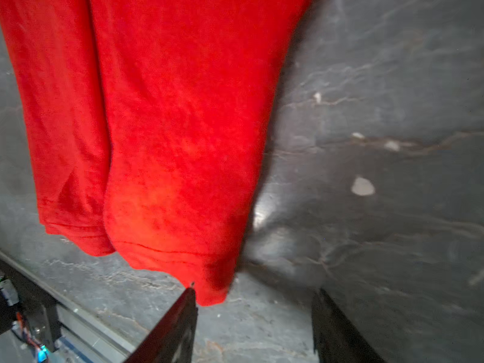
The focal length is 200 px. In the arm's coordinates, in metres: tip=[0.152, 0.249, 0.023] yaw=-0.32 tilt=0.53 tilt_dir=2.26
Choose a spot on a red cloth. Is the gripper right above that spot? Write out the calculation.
Red cloth: pixel (188, 61)
Where the gripper would land: (267, 277)
Offset right in the picture ≈ -0.035 m
Offset up in the picture ≈ 0.099 m
Picture right, in the arm's axes = (cos(yaw), sin(yaw)) = (cos(-0.32), sin(-0.32)) = (0.949, -0.315)
Picture up, in the arm's axes = (-sin(yaw), cos(yaw)) = (0.315, 0.949)
Move = offset right · picture right + offset up · picture up = -0.035 · (0.949, -0.315) + 0.099 · (0.315, 0.949) = (-0.002, 0.105) m
Goal = tip + move = (0.152, 0.249) + (-0.002, 0.105) = (0.150, 0.354) m
Length of the move = √((-0.002)² + 0.105²) = 0.105 m
Lined up (within 0.02 m)? 0.105 ≥ 0.02, so no
